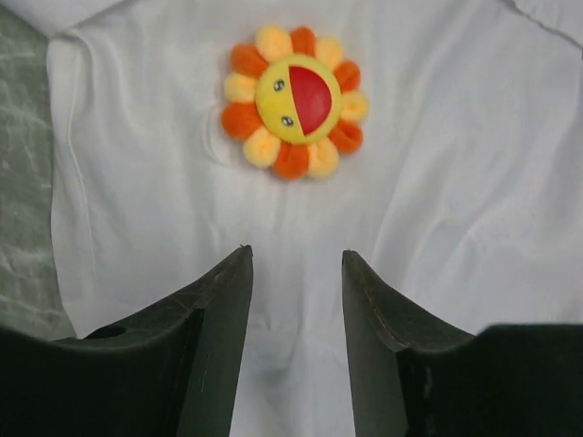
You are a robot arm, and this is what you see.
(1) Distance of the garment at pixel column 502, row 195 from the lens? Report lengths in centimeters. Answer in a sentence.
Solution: The garment at pixel column 502, row 195 has a depth from the camera of 24.7 cm.
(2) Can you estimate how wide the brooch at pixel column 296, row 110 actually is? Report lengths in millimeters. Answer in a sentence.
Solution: The physical width of the brooch at pixel column 296, row 110 comes out to 66 mm.
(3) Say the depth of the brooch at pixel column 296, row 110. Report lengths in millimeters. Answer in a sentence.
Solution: From where the picture was taken, the brooch at pixel column 296, row 110 is about 180 mm away.
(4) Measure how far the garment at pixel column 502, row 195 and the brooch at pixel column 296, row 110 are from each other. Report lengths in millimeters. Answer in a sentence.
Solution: The garment at pixel column 502, row 195 and the brooch at pixel column 296, row 110 sit about 144 mm from each other.
